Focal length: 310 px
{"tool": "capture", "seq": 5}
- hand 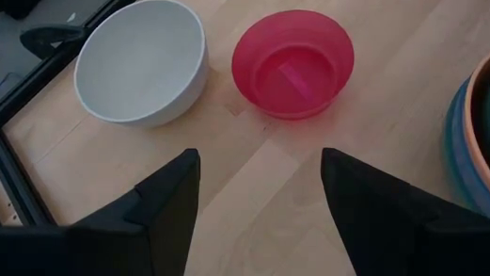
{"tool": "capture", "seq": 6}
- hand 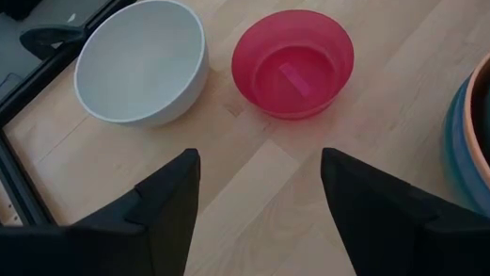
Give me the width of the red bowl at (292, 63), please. Best guess: 115mm.
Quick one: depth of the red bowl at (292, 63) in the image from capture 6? That's 343mm.
